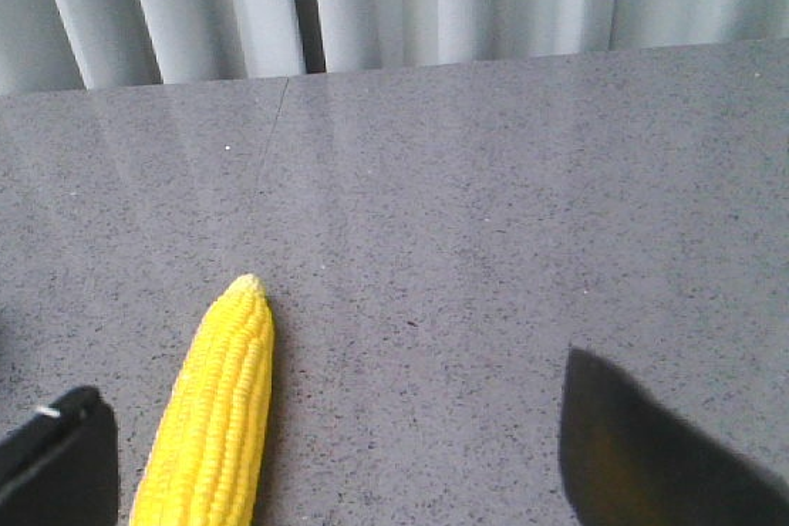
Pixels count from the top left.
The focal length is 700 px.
- Sideways and up-down adjustment to point the claw at the corn near (194, 503)?
- 6.0 centimeters left, 13.3 centimeters down
